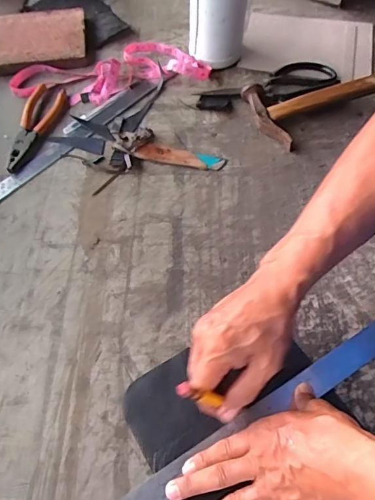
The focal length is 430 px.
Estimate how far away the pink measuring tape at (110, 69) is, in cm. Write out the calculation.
Edge pixels: (16, 95), (192, 56)
Real size across the line of sight ≈ 28.2 cm
Apparent size = sqrt((192 - 16)^2 + (95 - 56)^2) = 180 px
Depth = focal length * real size / apparent size = 430 * 28.2 / 180 = 67.4 cm
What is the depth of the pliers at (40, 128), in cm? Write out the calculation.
Edge pixels: (65, 90), (6, 169)
Real size across the line of sight ≈ 14.3 cm
Apparent size = sqrt((65 - 6)^2 + (169 - 90)^2) = 99 px
Depth = focal length * real size / apparent size = 430 * 14.3 / 99 = 62.1 cm
